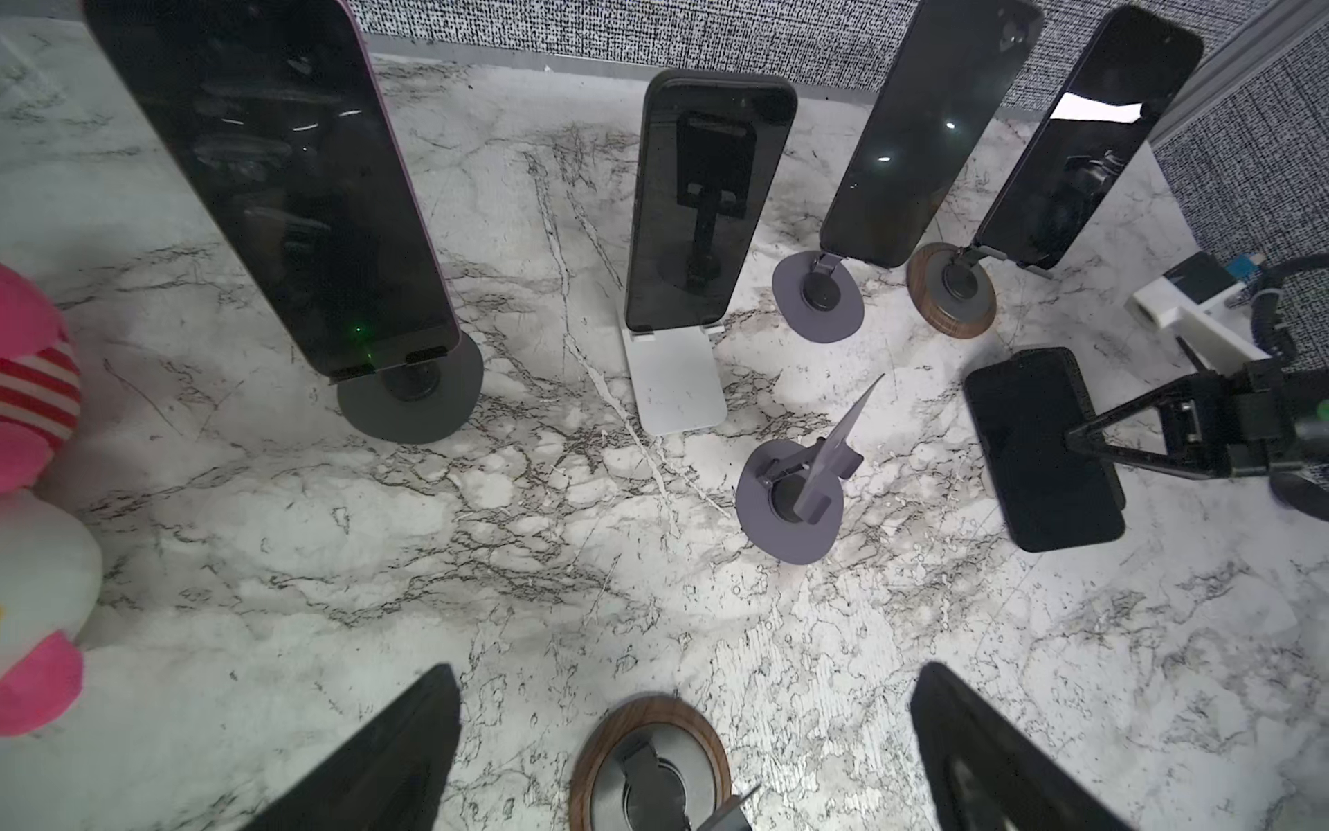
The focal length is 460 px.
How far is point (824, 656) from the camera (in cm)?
31.8
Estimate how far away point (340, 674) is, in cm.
25.3
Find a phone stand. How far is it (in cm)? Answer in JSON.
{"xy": [782, 477], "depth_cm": 32.9}
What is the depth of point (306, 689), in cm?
24.8
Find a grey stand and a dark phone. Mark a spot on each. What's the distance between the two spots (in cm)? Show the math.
Grey stand: at (408, 405), depth ~ 29.8 cm
Dark phone: at (966, 44), depth ~ 26.0 cm
Offset across the image ~ 38.4 cm
Depth offset = 29.8 - 26.0 = 3.8 cm
Distance = sqrt(offset across the image**2 + depth offset**2) = sqrt(38.4**2 + 3.8**2) = 38.6 cm
